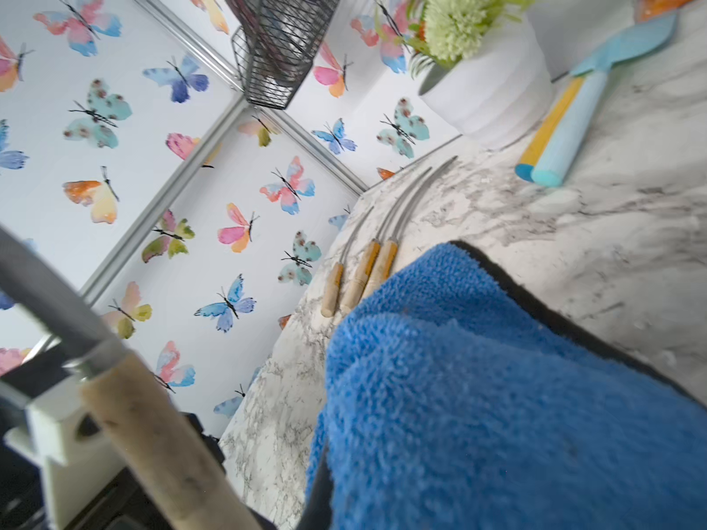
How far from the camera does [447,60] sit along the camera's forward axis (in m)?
0.29

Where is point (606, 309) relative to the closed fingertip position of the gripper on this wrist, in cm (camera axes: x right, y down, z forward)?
(15.2, -2.5, 8.4)

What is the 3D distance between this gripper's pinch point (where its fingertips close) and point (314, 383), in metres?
0.37

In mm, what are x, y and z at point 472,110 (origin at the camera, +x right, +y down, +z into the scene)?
(133, -161, 330)

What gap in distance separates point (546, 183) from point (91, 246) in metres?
0.85

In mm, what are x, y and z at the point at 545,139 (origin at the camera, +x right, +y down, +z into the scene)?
(177, -107, 272)

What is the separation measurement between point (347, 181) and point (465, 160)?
471 millimetres

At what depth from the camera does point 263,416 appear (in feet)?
1.77

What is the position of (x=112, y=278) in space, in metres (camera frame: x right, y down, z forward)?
(-0.514, 0.027, 0.631)

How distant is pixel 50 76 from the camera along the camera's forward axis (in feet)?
2.07

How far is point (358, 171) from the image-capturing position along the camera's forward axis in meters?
0.83

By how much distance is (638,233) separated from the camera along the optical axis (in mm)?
187

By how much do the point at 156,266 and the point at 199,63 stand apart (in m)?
0.48

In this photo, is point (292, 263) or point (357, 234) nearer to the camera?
point (357, 234)

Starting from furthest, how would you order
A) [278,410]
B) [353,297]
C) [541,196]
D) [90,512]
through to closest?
[278,410] → [353,297] → [541,196] → [90,512]

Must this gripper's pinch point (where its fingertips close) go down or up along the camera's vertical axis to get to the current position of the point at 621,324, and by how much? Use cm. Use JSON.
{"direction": "up", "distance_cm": 1.8}

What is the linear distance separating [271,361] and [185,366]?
0.22 m

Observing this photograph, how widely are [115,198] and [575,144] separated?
0.84 meters

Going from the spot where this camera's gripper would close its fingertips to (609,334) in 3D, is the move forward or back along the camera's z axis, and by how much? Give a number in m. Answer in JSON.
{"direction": "forward", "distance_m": 0.076}

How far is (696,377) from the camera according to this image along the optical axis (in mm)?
135

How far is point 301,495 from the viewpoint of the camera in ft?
1.07

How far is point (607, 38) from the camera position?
1.083 feet

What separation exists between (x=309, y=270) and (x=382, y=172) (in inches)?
12.57

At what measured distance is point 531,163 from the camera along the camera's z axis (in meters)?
0.27

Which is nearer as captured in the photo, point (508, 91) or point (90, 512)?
point (90, 512)

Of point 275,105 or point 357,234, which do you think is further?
point 357,234

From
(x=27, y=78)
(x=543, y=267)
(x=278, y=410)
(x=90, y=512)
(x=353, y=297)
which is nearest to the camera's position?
(x=90, y=512)
